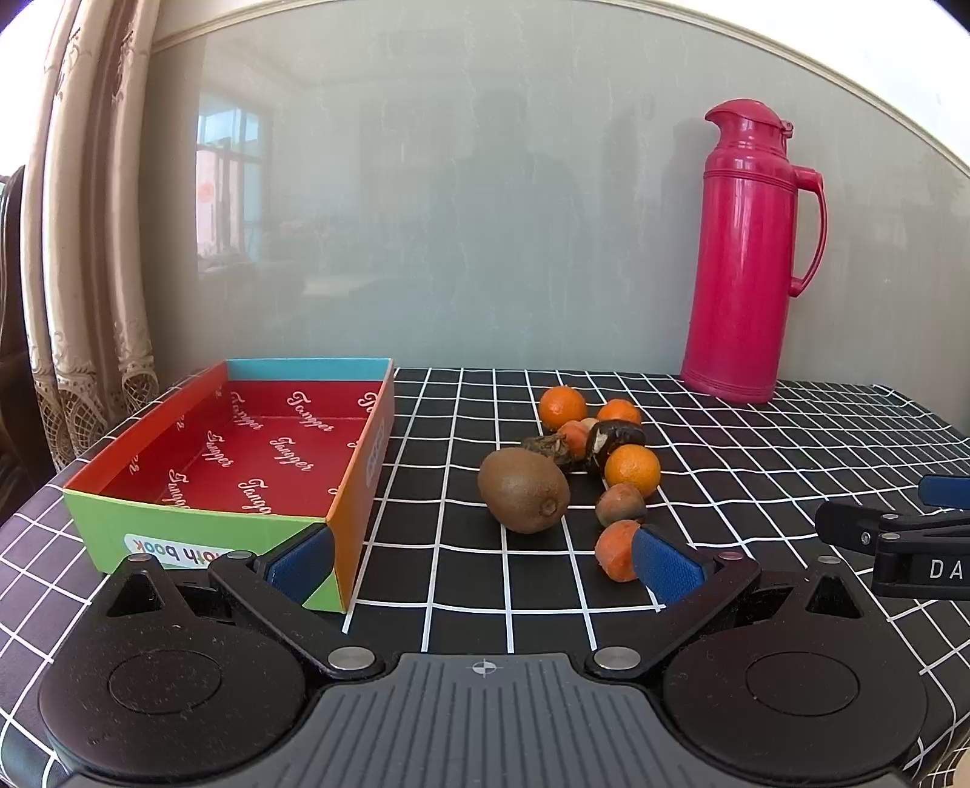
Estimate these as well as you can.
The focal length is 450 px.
How broad is the brown kiwi near (523, 488)? Roughly is fine. Say it as you would aloud.
Answer:
forty-seven millimetres
Which of the cardboard box near (260, 450) and the brown kiwi near (523, 488) is at the greater distance from the camera?
Answer:
the cardboard box
I'm trying to figure out if the tall pink thermos jug near (745, 285) or the orange near (631, 464) is closer to the camera. Which?
Answer:
the orange
need distance the cardboard box near (260, 450) to the brown kiwi near (523, 488)
Roughly is fine. Say it as you would aloud.
Answer:
two hundred twenty-four millimetres
